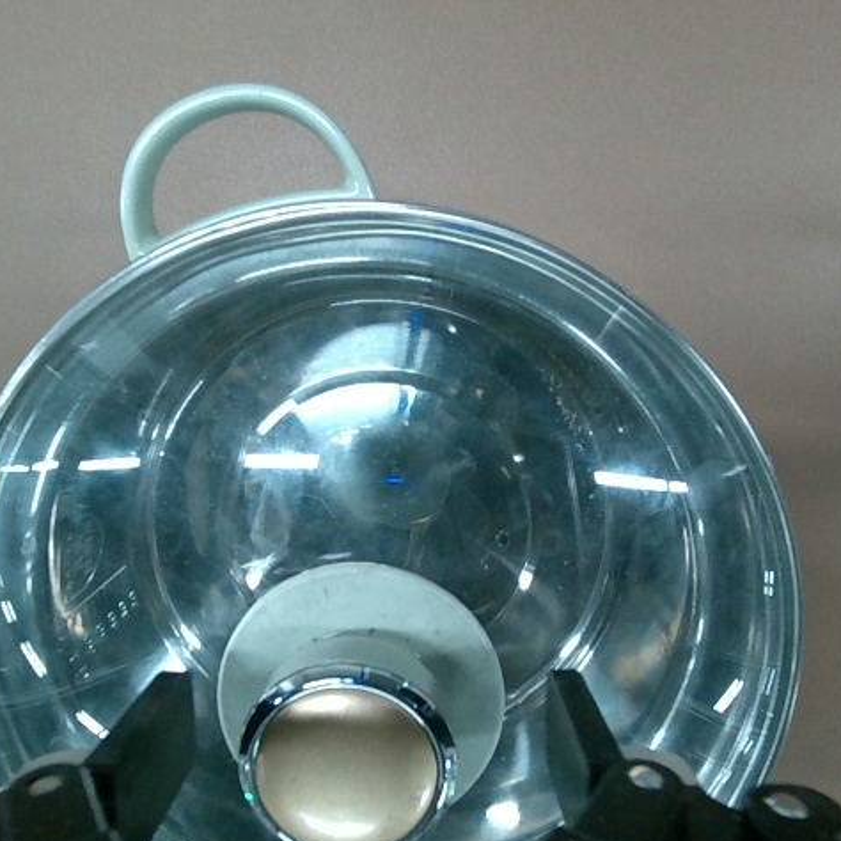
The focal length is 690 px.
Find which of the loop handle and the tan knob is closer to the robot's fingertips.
the tan knob
